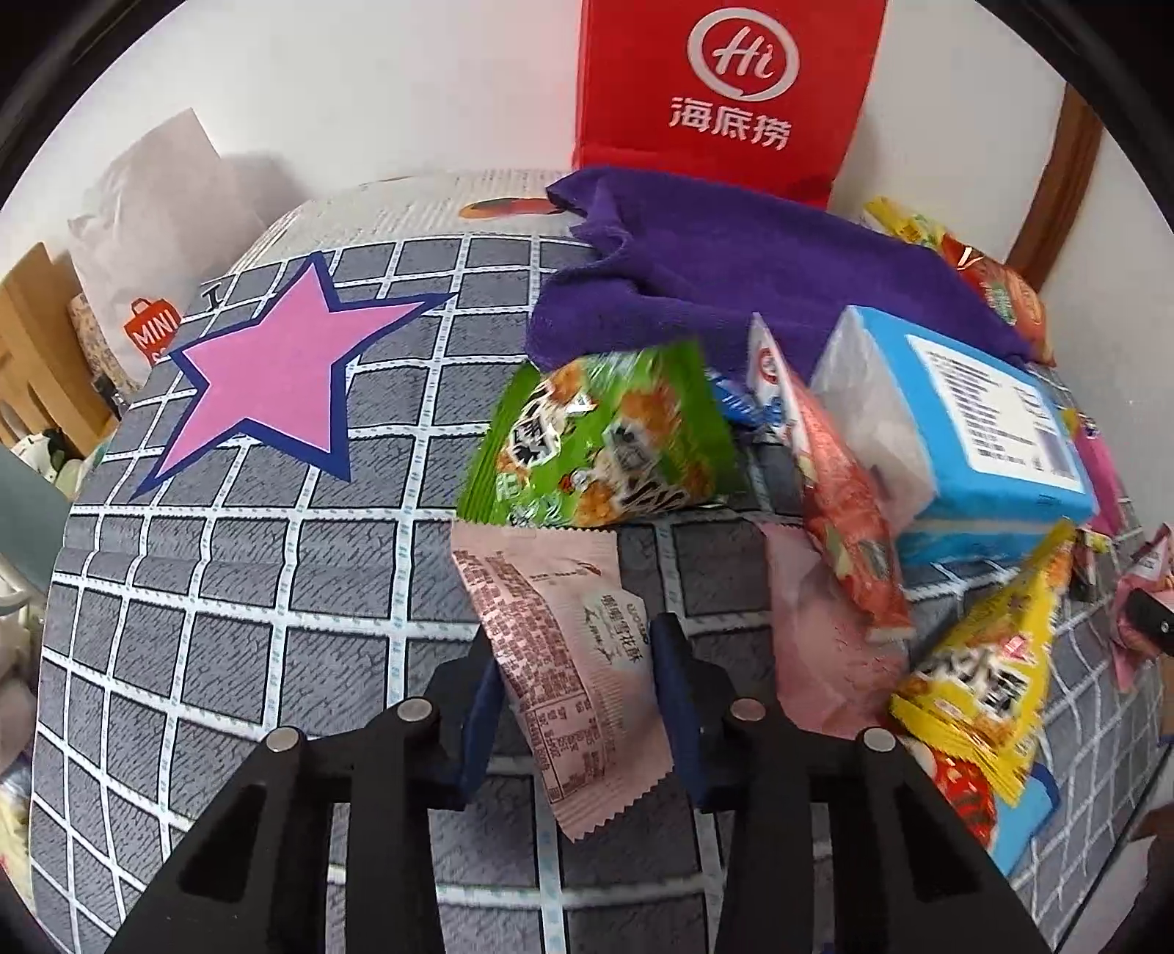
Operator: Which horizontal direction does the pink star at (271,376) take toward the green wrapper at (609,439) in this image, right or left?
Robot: right
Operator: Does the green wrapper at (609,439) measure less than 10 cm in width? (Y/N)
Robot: Y
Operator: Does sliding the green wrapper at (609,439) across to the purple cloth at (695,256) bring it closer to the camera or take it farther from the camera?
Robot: farther
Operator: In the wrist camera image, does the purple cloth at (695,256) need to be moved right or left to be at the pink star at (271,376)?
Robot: left
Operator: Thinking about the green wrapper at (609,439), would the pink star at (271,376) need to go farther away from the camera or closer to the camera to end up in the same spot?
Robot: closer
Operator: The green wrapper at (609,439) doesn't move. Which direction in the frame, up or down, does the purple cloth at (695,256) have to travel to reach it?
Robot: down
